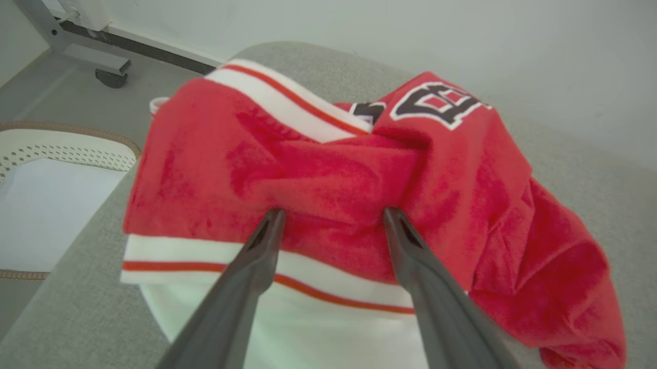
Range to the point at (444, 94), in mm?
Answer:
The depth is 121 millimeters.
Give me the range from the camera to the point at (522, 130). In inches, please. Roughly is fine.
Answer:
Looks like 9 inches.
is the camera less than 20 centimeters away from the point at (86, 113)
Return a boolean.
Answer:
false
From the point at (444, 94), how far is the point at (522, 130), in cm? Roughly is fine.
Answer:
Approximately 17 centimeters.
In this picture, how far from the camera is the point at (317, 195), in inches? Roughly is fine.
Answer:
4 inches or so.
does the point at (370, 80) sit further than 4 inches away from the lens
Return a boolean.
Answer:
true
